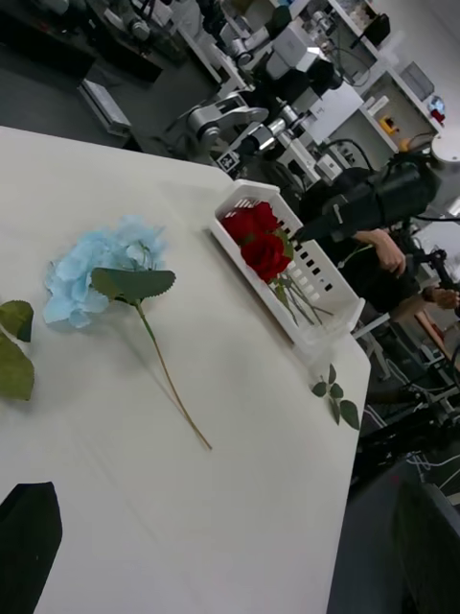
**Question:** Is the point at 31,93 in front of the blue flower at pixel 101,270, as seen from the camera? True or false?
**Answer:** False.

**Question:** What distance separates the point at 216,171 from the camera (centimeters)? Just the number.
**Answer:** 108.0

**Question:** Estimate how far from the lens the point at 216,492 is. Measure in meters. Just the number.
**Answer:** 0.407

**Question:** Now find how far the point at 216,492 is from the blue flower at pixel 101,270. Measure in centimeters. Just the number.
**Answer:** 26.5

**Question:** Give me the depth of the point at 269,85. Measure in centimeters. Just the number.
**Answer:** 210.7

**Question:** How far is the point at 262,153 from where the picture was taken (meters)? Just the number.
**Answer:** 2.211

